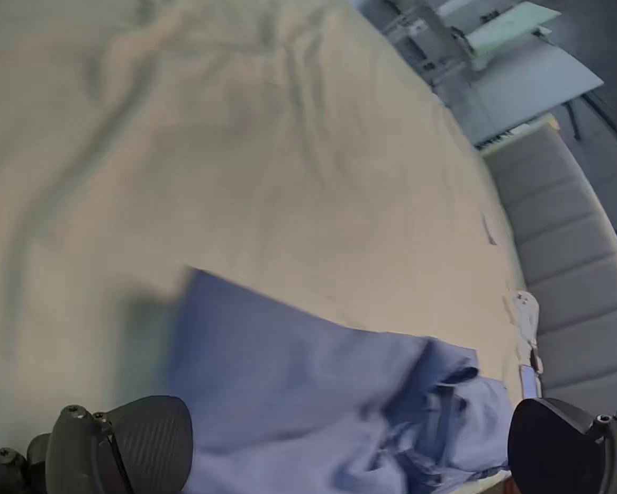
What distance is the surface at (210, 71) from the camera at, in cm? 21.6 cm
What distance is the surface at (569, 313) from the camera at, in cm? 62.0 cm
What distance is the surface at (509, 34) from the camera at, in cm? 252.0 cm
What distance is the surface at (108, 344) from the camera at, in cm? 11.1 cm
